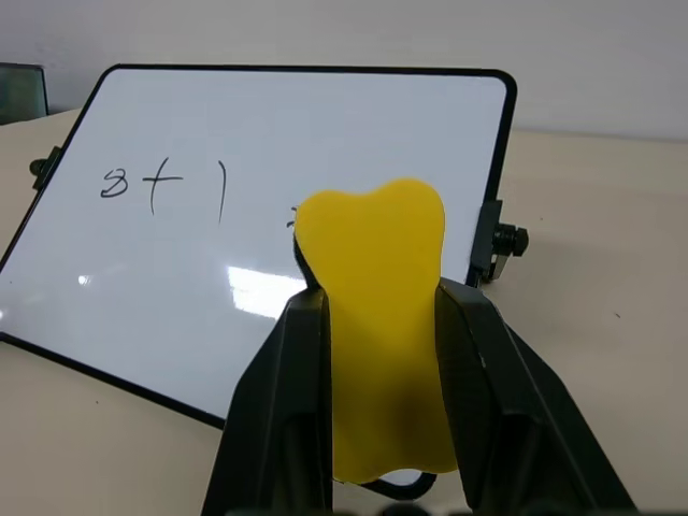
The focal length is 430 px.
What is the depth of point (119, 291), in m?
0.235
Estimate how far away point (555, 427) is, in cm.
6.1
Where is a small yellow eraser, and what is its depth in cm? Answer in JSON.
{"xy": [371, 246], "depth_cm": 9.5}
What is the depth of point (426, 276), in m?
0.098
